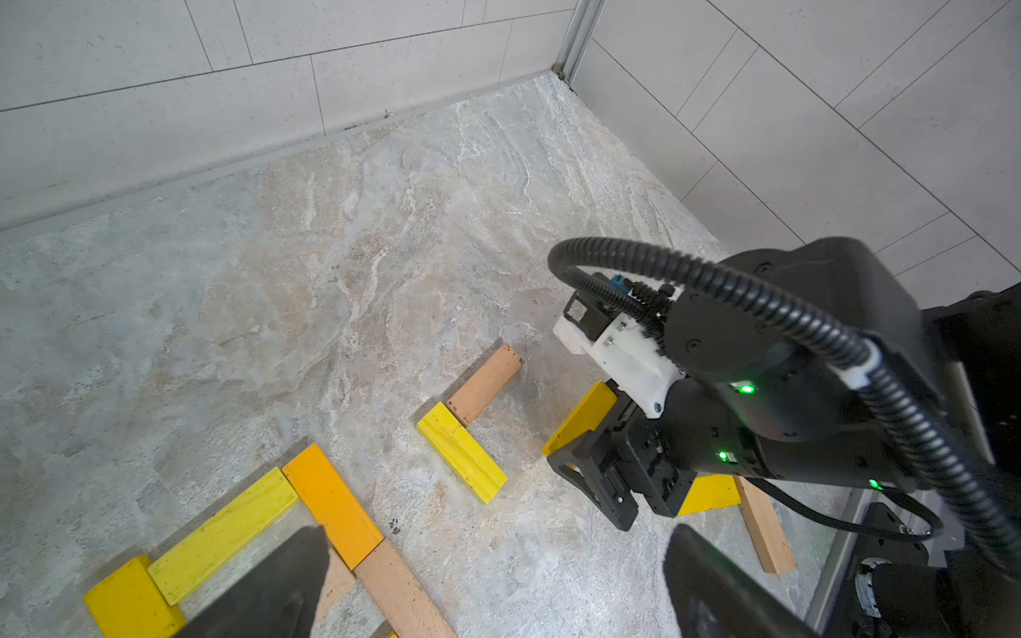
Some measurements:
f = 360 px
Question: How wide is the yellow block near x=200, y=554, so I know how far to open the claw?
Answer: 2.9 cm wide.

